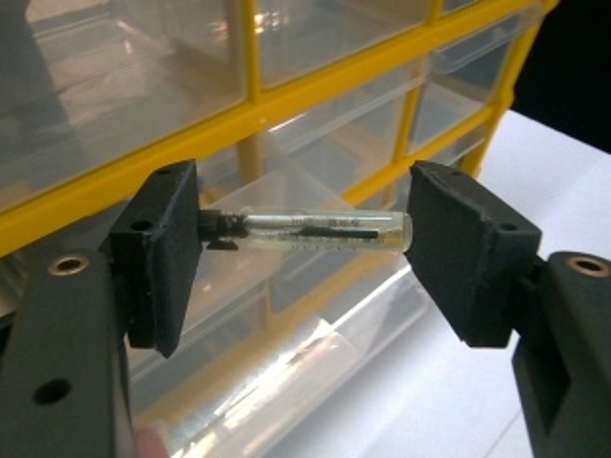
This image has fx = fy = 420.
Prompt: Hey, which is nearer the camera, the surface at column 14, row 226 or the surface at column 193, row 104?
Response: surface at column 14, row 226

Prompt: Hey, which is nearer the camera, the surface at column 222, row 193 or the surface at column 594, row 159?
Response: surface at column 222, row 193

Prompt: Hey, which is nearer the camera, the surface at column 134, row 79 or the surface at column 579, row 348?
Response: surface at column 579, row 348

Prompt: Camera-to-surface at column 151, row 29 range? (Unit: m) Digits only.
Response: 0.133

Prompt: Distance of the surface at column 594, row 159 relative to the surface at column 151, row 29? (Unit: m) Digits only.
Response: 0.546

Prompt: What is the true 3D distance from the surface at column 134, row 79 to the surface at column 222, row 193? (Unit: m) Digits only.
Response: 0.068

